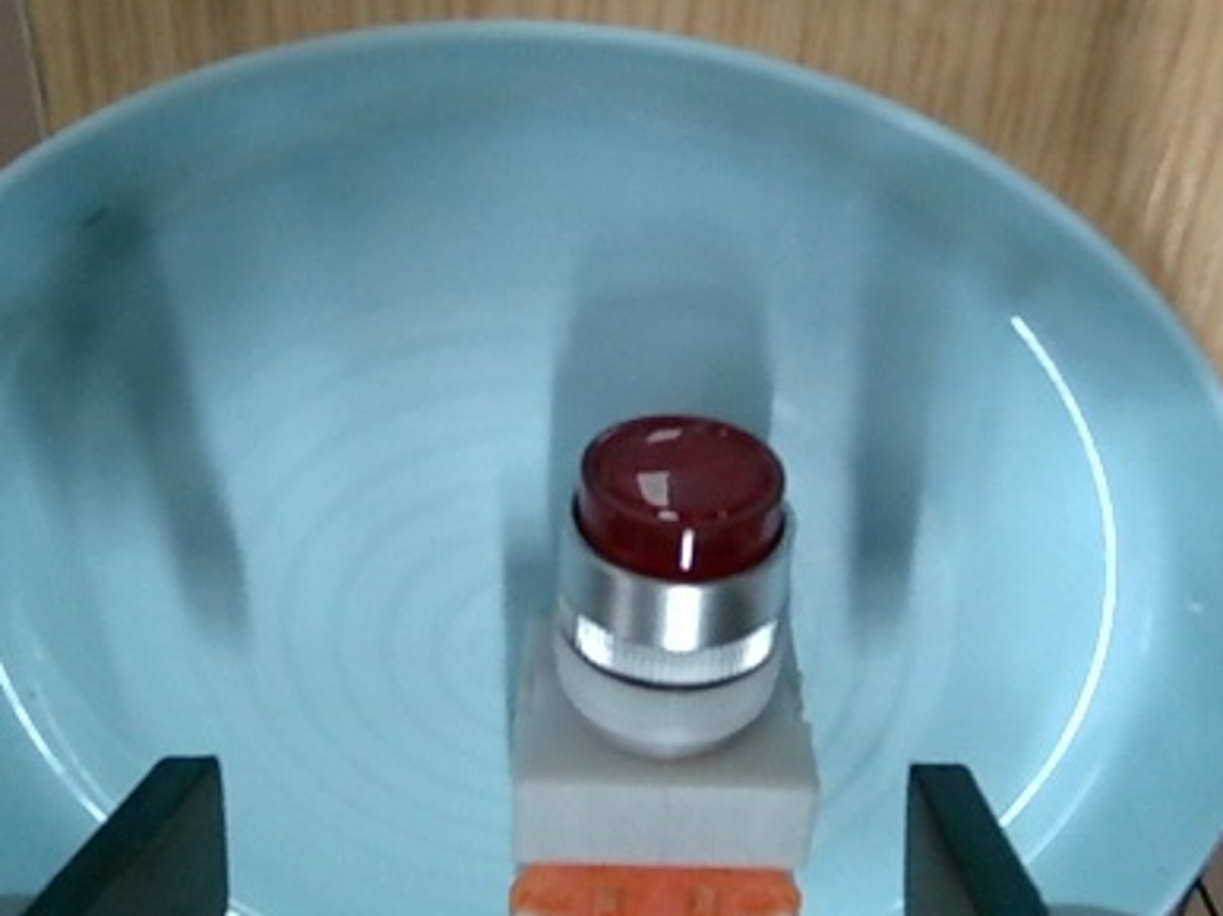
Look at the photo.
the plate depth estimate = 6.3in
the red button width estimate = 0.9in
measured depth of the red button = 5.5in
